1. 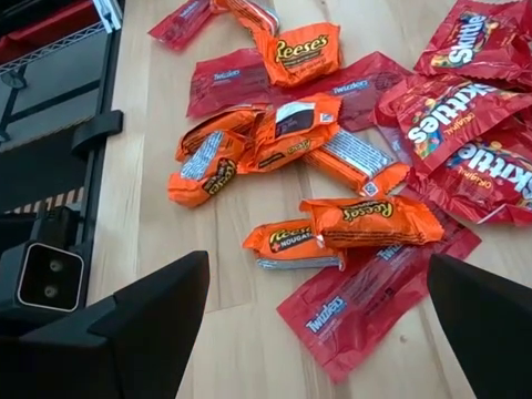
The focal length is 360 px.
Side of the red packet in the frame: right.
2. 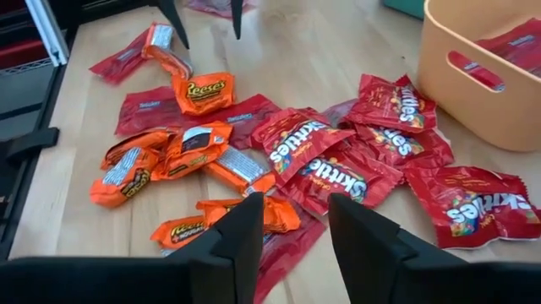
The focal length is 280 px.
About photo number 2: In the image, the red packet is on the right.
